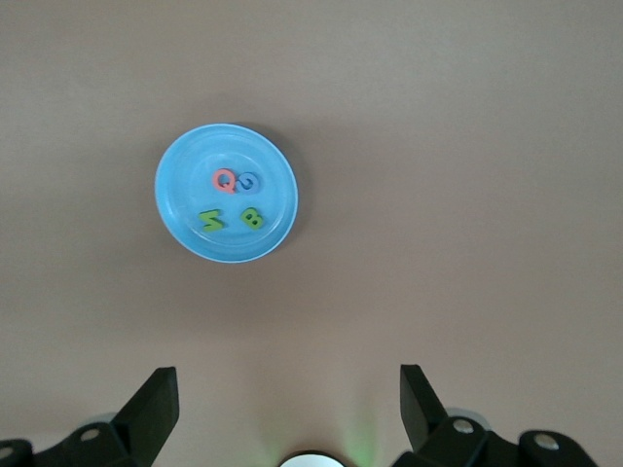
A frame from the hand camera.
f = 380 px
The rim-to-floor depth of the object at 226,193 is 0.8 inches.
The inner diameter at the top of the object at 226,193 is 7.4 inches.
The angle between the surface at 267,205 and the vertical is 88 deg.
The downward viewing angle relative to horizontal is 70 deg.
